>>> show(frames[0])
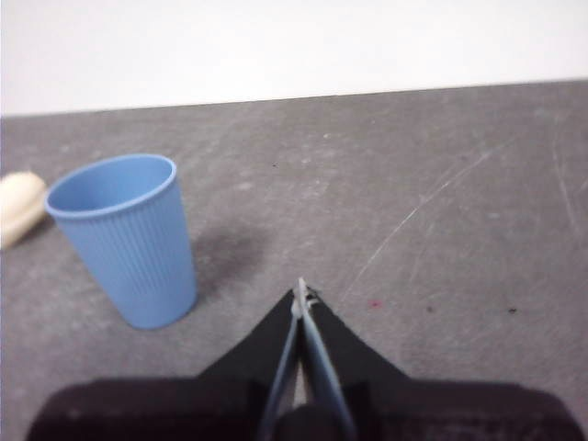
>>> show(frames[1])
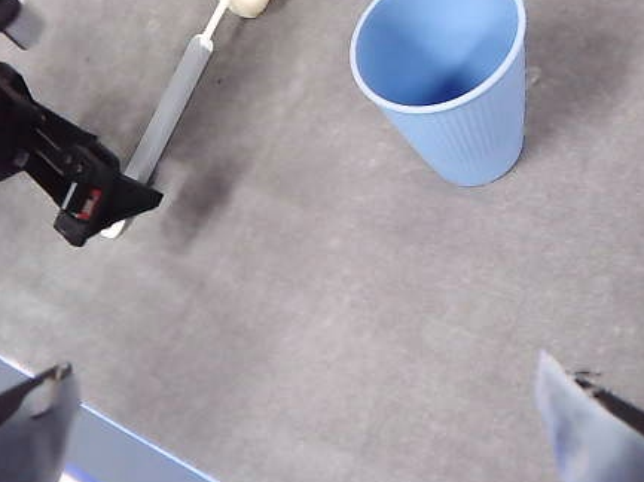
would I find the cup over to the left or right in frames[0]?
left
